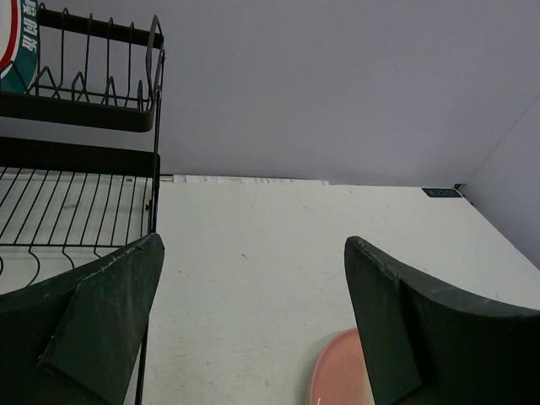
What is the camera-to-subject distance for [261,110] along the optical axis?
0.570m

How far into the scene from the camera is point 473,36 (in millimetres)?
568

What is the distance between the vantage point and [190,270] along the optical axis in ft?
1.483

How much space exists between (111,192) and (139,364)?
27.7 centimetres

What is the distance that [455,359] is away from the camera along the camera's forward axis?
0.062 meters

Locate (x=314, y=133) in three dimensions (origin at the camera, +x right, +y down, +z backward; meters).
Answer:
(0.096, -0.137, -0.631)

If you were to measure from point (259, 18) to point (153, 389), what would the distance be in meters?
0.483

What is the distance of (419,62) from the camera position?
0.579 metres

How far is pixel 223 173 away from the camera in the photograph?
0.644 metres

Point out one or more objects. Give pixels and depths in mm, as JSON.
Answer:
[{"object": "rack", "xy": [84, 194], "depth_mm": 500}]

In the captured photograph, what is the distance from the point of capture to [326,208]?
24.70 inches

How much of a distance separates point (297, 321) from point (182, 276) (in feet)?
0.535

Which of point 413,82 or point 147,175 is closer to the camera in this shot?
point 147,175

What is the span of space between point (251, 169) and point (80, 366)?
58.1cm

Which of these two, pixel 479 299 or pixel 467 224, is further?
pixel 467 224

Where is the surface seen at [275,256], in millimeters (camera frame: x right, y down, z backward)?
(18, 78, -507)

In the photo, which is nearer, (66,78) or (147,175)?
(66,78)

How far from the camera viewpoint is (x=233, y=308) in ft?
1.391
